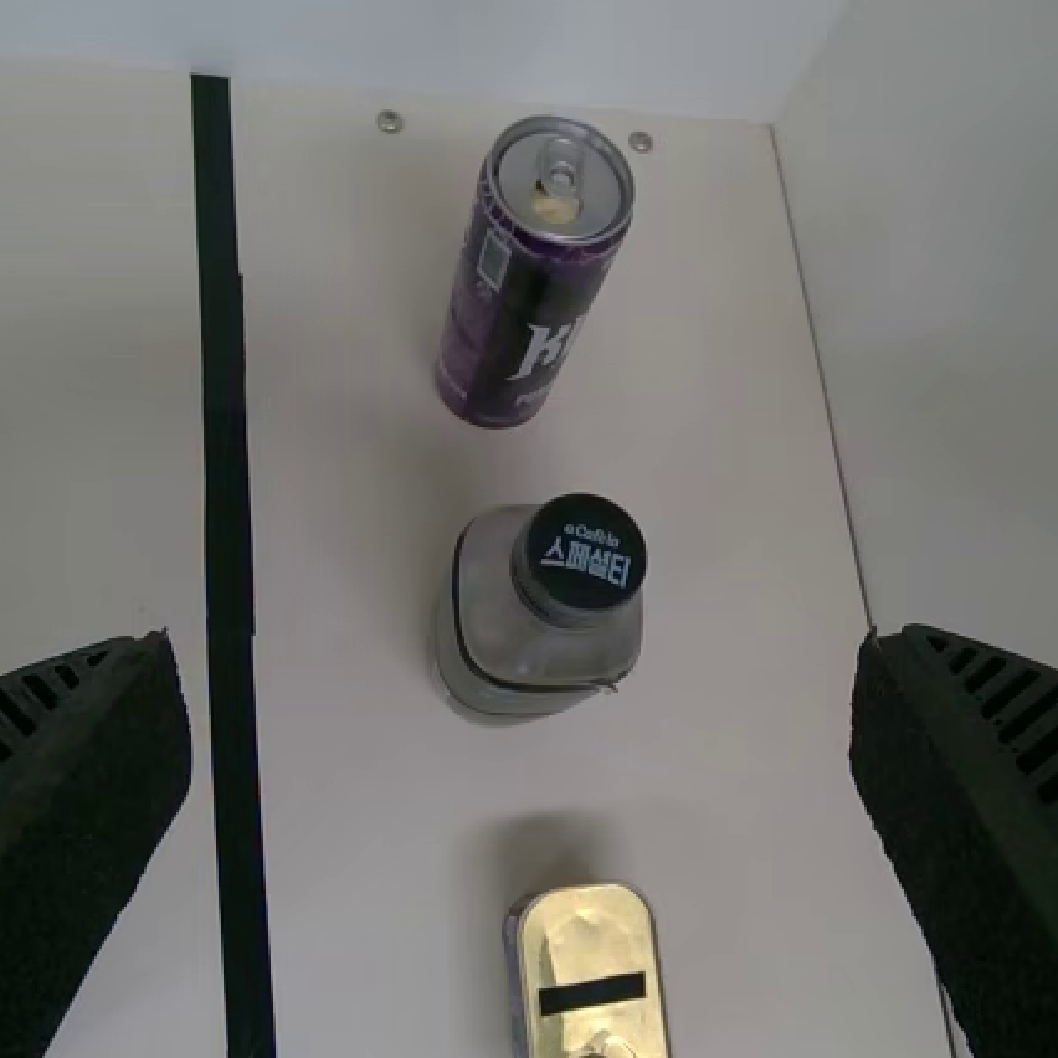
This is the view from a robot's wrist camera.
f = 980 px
**Question:** To pick up the can at pixel (552, 212), how wide is it across?
**Answer:** roughly 2 inches

**Question:** The can at pixel (552, 212) — depth?
**Answer:** It's 14 inches away.

**Question:** Please compute the straight-line distance between the can at pixel (552, 212) and the bottle at pixel (542, 607).
**Answer:** Straight line: 6 inches.

